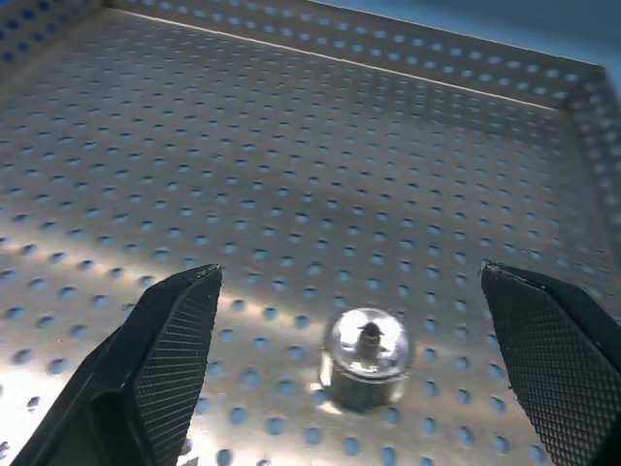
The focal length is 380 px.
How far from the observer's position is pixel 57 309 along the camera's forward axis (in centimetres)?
21.5

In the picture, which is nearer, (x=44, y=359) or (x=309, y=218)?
(x=44, y=359)

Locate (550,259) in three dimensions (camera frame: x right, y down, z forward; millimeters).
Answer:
(183, 20, 285)

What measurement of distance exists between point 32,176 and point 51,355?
137 millimetres

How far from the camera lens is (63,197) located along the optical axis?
0.259 metres

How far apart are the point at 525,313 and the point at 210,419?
0.527 feet

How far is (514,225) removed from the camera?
301 millimetres

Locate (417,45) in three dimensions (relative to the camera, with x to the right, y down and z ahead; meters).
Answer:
(0.112, -0.187, 0.381)

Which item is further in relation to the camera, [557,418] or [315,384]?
[315,384]

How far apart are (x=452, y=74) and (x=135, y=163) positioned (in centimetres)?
32.4

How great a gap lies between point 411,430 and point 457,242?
140 mm

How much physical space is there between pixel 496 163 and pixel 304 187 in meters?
0.182

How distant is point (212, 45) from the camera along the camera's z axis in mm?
395

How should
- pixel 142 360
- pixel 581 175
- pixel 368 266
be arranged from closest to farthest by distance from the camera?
1. pixel 142 360
2. pixel 368 266
3. pixel 581 175

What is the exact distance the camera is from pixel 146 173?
0.283 m

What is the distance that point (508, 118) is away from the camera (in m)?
0.388

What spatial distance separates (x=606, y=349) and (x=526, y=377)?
2.2 cm

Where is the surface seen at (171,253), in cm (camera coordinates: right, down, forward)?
(-8.6, 1.3, 24.3)

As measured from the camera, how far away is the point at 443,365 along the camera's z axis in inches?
8.57

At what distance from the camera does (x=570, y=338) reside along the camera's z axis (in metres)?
0.069

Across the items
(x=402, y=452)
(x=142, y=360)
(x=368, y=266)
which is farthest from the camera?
(x=368, y=266)

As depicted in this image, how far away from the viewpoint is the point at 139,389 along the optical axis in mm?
60
